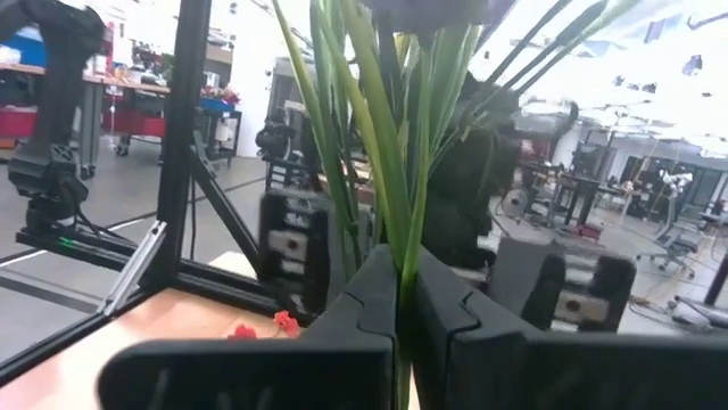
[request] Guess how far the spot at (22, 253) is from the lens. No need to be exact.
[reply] 7ft
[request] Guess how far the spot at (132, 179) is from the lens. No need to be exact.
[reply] 12ft
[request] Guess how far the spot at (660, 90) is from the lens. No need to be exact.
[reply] 13ft
